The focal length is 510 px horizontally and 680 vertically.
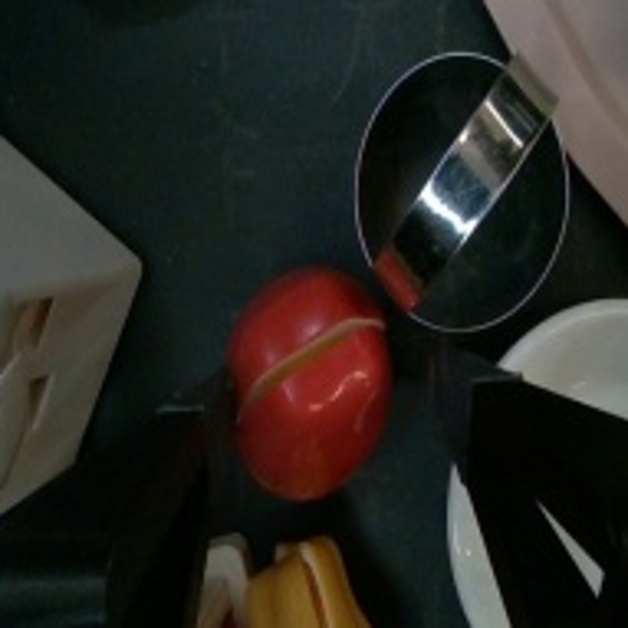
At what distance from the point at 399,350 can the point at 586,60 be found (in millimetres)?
89

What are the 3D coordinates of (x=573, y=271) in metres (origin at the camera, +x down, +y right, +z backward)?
(-0.010, 0.083, -0.162)

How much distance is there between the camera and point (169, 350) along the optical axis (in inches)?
7.81

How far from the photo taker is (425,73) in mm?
159

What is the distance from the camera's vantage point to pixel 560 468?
0.085 meters

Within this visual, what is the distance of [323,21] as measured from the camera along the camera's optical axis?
0.171 metres

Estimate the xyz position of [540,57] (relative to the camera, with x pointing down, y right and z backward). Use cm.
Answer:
(-5.7, 6.7, -14.9)

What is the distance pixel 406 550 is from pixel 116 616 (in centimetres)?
13.1

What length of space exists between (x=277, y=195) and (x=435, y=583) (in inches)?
4.65

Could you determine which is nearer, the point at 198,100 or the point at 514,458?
the point at 514,458

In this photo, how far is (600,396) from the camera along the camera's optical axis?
16.0cm

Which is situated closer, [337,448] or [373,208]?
[337,448]

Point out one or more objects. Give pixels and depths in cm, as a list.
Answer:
- apple [314,386]: 13.9 cm
- small round metal cup [458,189]: 9.9 cm

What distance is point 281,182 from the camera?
0.180 metres

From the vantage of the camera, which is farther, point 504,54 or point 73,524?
point 504,54

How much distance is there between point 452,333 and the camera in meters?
0.172

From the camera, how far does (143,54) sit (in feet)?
0.615

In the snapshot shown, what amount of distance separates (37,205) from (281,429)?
4.21 inches
